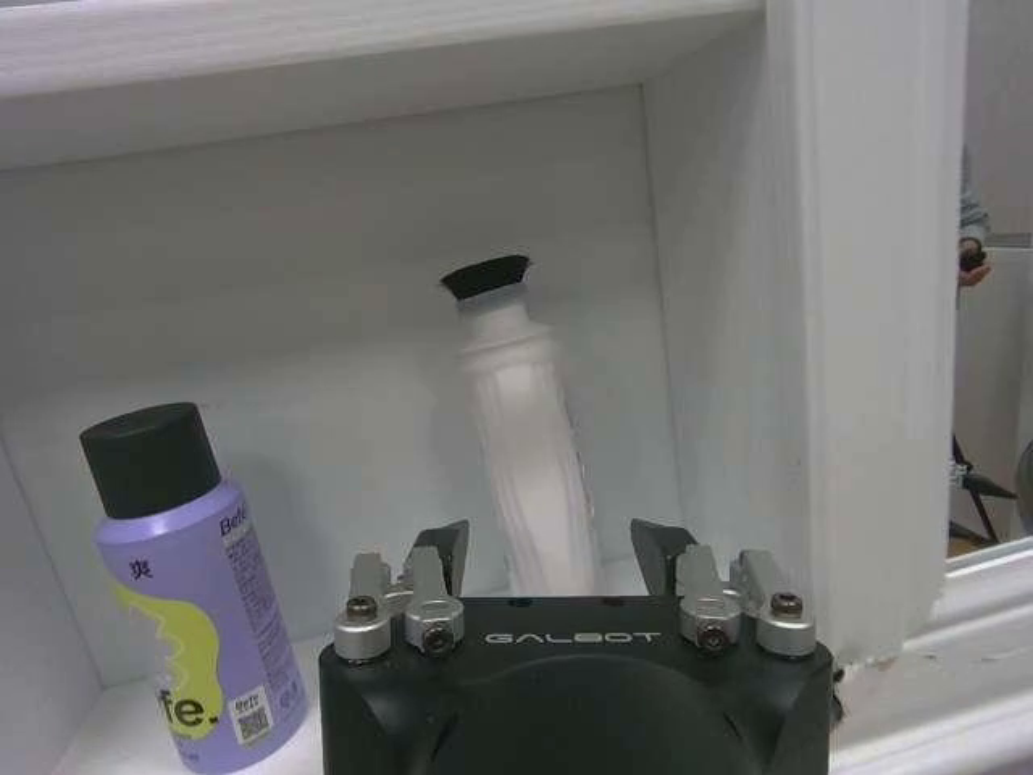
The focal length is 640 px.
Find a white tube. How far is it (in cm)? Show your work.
Location: (525, 454)
Endpoints: (480, 440), (570, 419)
Size in pixels = sqrt((570 - 480)^2 + (440 - 419)^2) = 92 px
Actual size ≈ 3.2 cm
Distance from the camera = focal length * actual size / size in pixels = 640 * 3.2 / 92 = 22.3 cm
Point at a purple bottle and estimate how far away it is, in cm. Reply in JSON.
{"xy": [186, 606], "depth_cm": 19.8}
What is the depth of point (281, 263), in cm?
24.8
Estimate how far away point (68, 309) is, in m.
0.236
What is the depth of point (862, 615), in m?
0.196
